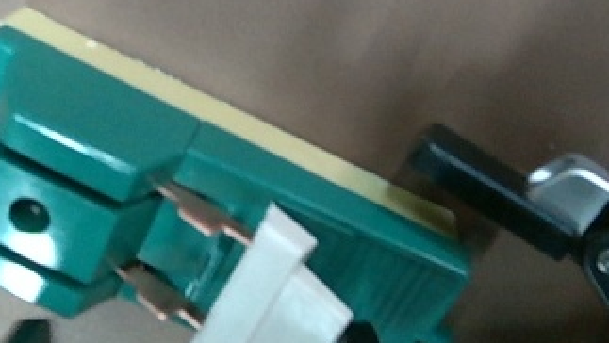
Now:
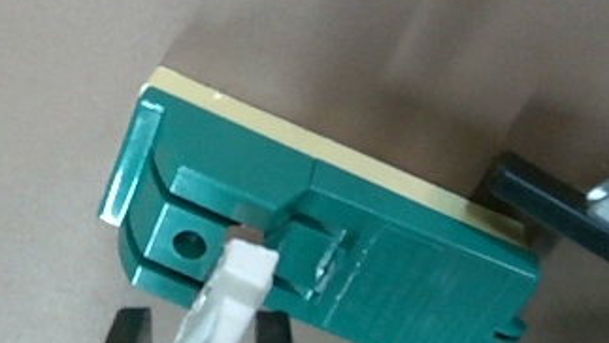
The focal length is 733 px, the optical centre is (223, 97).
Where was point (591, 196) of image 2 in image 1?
[533, 178]
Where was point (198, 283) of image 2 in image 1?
[40, 266]
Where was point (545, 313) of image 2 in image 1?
[479, 324]
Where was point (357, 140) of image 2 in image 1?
[259, 105]
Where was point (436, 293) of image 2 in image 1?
[342, 291]
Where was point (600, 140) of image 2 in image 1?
[548, 113]
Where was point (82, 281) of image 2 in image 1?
out of view
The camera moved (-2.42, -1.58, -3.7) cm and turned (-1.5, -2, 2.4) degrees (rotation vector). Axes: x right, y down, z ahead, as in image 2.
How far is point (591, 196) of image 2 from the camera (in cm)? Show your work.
Match in image 1: (533, 178)
Lens distortion: small
With the camera's turn undone = (533, 178) rotated by (1.5, 2, -2.4) degrees = (566, 146)
Parallax in y = 146 - 196 = -50 px
Pixels from centre = 146 - 97 = 49 px
Depth = (focal length · move down - pixels from centre · move ahead) / parallax = (733 · (-1.58) - 49 · (-3.7)) / (-50) = (-1158.14 - (-181.3)) / (-50) = -976.84 / (-50) = 19.5 cm
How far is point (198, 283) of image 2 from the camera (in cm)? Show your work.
Match in image 1: (40, 266)
Lens distortion: small
With the camera's turn undone = (40, 266) rotated by (1.5, 2, -2.4) degrees = (75, 252)
Parallax in x = 75 - 198 = -123 px
Pixels from centre = 75 - 223 = -148 px
Depth = (focal length · move right - pixels from centre · move ahead) / parallax = (733 · (-2.42) - (-148) · (-3.7)) / (-123) = (-1773.86 - 547.6) / (-123) = -2321.46 / (-123) = 18.9 cm
